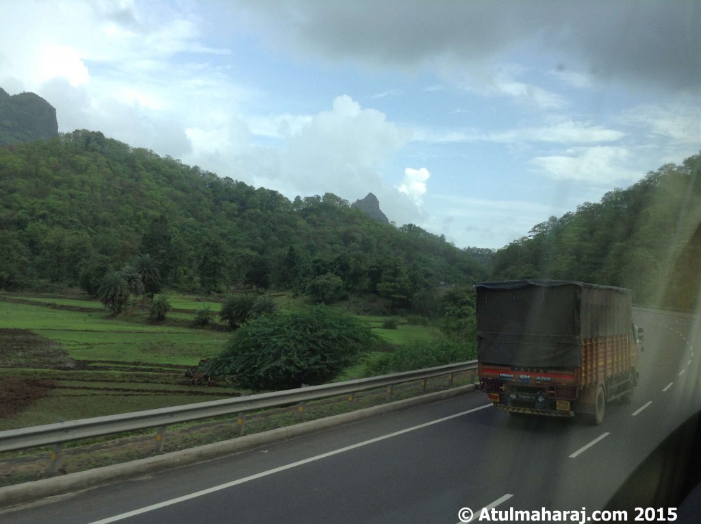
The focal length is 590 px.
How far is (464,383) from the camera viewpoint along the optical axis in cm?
1836

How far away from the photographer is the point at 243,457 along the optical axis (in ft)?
29.6

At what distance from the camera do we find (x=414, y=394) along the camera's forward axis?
15.7m

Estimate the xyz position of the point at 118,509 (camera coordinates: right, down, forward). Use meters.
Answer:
(-2.54, 2.71, 6.46)

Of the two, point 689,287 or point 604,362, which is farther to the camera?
point 689,287

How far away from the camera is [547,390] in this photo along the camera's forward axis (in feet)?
38.6

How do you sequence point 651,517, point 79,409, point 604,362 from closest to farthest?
point 651,517 < point 604,362 < point 79,409

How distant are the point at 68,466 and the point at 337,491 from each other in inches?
142

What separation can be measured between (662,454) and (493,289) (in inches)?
192

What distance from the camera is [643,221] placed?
41.7 metres

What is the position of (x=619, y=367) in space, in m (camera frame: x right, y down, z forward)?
(6.70, 2.63, 14.73)

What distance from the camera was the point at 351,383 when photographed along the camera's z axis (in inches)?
515

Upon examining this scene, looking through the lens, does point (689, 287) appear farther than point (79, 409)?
Yes

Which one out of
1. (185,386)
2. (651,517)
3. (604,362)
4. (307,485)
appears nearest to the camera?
(651,517)

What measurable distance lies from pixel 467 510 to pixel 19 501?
5003 millimetres

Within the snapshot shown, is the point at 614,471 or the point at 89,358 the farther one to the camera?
the point at 89,358

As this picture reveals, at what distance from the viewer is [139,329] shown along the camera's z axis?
2314 inches

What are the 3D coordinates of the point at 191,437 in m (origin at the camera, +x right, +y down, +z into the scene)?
(-2.66, 2.93, 9.86)

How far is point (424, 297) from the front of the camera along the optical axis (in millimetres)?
55875

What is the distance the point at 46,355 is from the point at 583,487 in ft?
135

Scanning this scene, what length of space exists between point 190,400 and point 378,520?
2129cm

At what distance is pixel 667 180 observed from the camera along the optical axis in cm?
3966

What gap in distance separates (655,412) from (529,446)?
17.8 feet
